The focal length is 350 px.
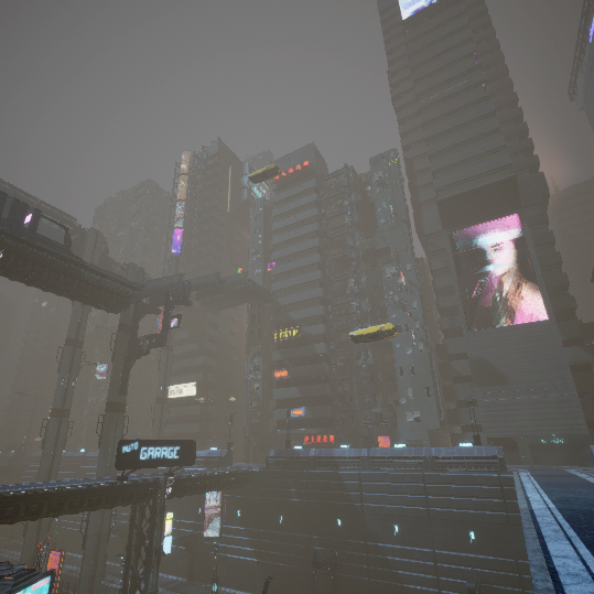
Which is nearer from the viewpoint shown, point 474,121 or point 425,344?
point 425,344

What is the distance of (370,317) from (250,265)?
25.4m

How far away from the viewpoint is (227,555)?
37448 millimetres

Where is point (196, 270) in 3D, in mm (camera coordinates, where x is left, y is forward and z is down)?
(21645, 75268, -5511)

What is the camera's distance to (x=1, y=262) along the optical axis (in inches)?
1062

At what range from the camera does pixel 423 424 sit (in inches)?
1745

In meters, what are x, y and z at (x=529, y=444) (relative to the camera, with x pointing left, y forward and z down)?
(-24.71, 37.76, 15.83)

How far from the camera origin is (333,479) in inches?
1380

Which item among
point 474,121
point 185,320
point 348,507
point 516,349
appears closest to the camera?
point 348,507

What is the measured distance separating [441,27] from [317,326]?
169 ft

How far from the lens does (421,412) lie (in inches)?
1770

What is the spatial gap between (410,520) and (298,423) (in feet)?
70.1

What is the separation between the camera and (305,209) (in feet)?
206

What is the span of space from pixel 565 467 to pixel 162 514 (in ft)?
122

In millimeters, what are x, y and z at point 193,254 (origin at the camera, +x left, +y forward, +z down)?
(21674, 73145, -8774)

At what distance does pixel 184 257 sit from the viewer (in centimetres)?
7427

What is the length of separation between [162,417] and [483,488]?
148 feet

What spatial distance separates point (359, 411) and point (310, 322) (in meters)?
15.2

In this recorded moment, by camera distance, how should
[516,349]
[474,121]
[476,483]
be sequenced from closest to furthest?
[476,483], [516,349], [474,121]

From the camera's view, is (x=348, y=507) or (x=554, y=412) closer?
(x=348, y=507)

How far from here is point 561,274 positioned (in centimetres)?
4449

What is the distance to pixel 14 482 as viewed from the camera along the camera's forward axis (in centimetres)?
6174

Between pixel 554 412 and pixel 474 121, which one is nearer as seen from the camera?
pixel 554 412
